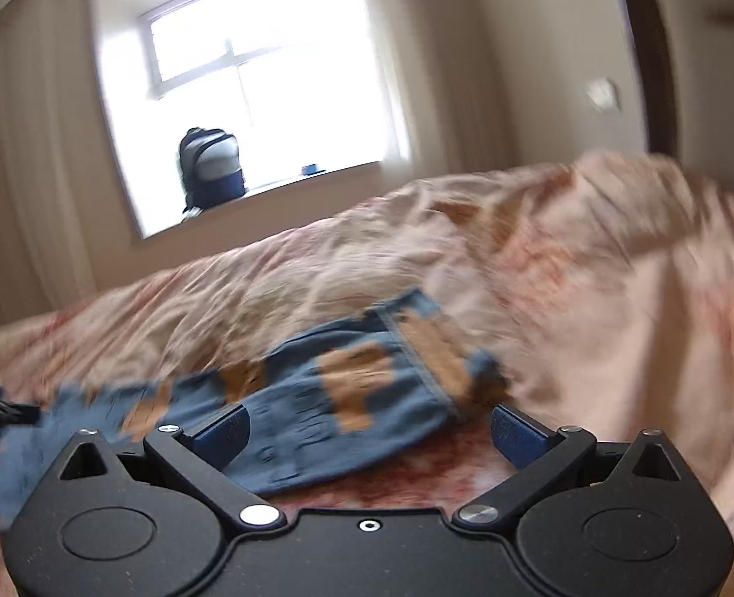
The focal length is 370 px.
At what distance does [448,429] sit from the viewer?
0.163m

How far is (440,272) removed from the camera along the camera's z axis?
306 millimetres

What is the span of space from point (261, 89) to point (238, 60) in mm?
277

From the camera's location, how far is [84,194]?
4.745ft

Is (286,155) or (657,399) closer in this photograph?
(657,399)

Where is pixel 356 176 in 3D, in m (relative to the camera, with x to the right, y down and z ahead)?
(-0.048, -0.549, 1.624)

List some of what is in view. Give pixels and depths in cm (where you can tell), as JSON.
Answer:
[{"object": "backpack", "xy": [210, 167], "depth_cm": 160.7}, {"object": "pinkish bedspread", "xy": [591, 297], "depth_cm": 21.9}, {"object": "window", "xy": [245, 72]}, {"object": "pants", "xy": [315, 397], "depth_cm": 20.9}]

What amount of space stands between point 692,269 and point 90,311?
0.805 meters

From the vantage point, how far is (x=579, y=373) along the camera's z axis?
0.554 ft

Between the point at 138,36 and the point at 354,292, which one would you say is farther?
the point at 138,36

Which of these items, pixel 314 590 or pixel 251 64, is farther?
pixel 251 64

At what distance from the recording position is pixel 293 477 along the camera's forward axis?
0.502 ft

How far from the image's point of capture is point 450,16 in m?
1.238

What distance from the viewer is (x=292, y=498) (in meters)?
0.143

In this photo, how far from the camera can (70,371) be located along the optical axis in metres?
0.354

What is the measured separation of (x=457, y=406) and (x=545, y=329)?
90 mm

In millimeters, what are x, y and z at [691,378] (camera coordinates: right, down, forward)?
(162, 37, 131)

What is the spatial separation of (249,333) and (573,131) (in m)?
1.246
